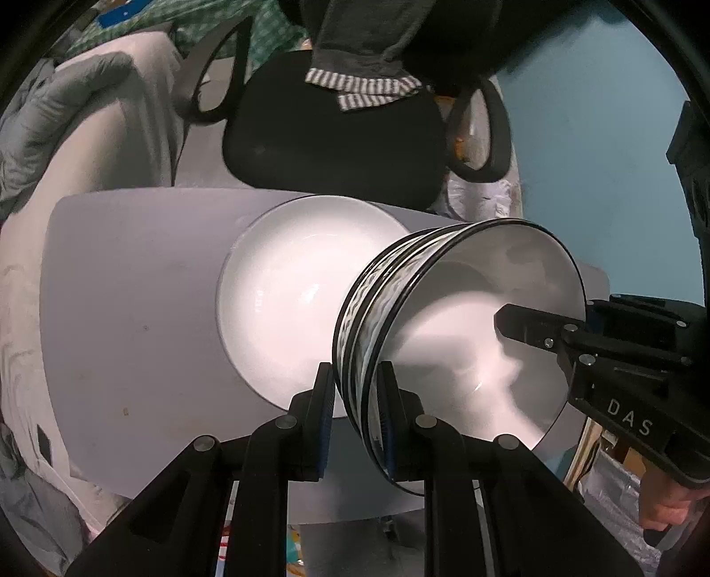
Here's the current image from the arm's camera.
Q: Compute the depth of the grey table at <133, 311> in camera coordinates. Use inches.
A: 6.4 inches, roughly.
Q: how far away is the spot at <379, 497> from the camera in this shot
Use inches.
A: Close to 9.2 inches.
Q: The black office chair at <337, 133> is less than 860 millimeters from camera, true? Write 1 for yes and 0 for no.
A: 1
